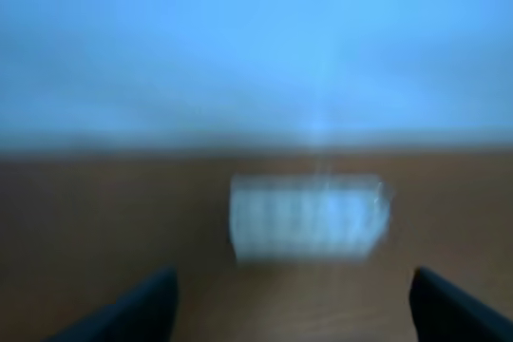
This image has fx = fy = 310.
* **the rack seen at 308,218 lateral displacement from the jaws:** 1.1 cm right.
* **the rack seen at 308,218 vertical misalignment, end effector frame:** 12.6 cm down.
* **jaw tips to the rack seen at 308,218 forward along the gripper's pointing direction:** 21.8 cm.
